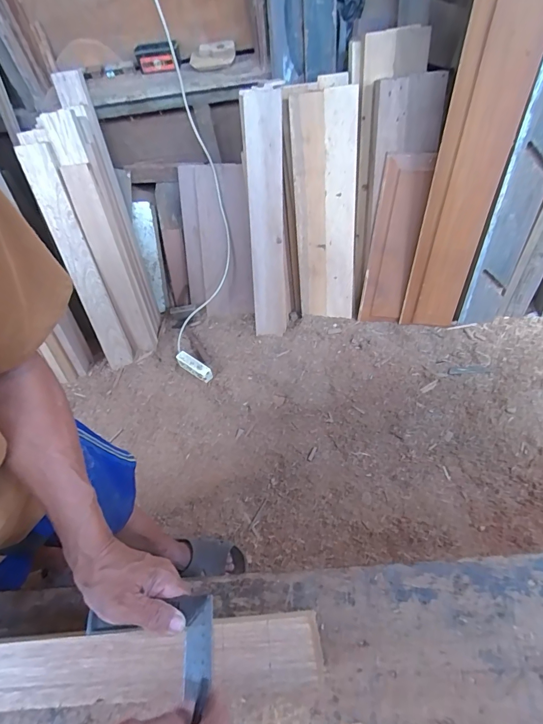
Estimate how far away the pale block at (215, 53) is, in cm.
114.1
